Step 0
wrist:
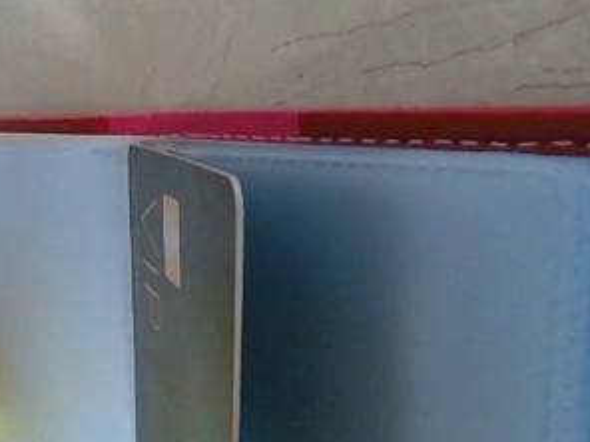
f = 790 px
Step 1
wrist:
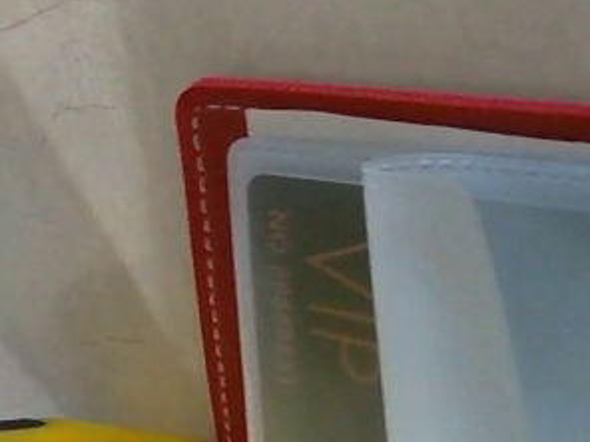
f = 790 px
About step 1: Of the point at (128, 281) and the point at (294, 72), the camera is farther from the point at (128, 281).
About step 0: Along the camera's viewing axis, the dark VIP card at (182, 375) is 3.9 inches out.
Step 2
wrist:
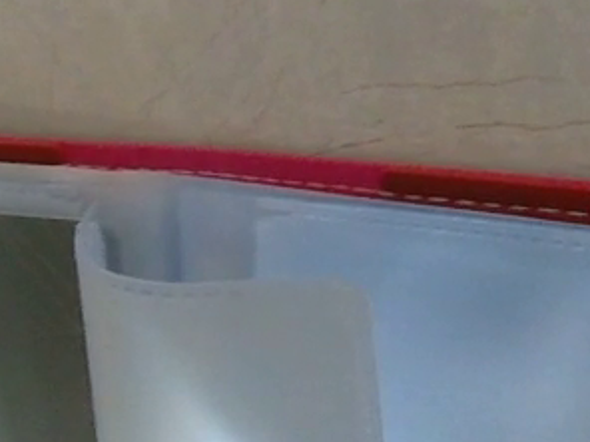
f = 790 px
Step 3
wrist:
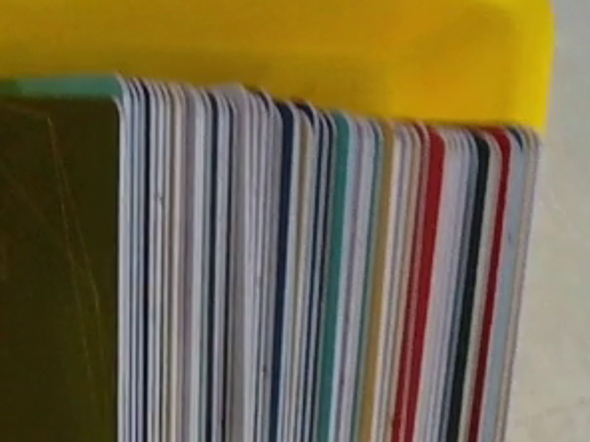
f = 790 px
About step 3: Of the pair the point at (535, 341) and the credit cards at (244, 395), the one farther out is the point at (535, 341).
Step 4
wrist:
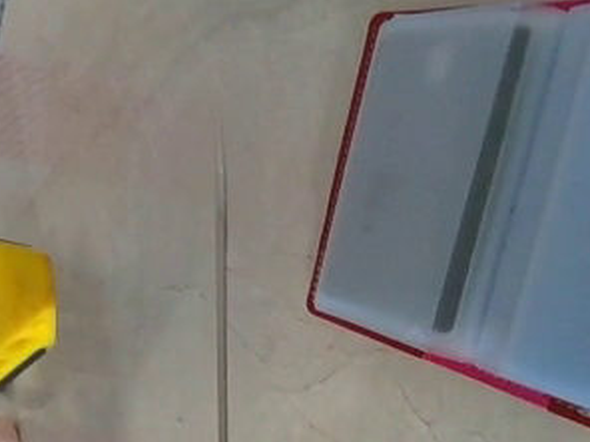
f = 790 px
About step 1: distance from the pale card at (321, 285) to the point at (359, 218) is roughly 0.4 inches
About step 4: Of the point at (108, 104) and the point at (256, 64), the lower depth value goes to the point at (256, 64).
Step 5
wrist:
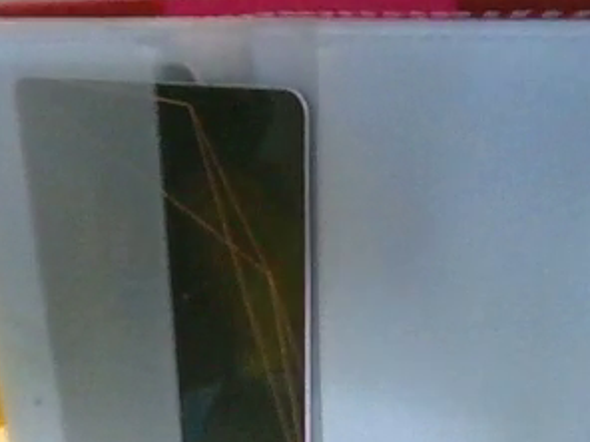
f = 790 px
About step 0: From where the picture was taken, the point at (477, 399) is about 3.0 inches away.
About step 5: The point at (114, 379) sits 4.9 inches from the camera.
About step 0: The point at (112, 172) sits 4.7 inches from the camera.
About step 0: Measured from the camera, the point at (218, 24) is 4.3 inches away.
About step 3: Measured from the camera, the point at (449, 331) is 3.9 inches away.
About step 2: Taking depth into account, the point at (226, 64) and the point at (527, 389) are 2.1 inches apart.
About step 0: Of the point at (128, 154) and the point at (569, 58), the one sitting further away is the point at (128, 154).
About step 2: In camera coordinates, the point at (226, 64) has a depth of 4.0 inches.
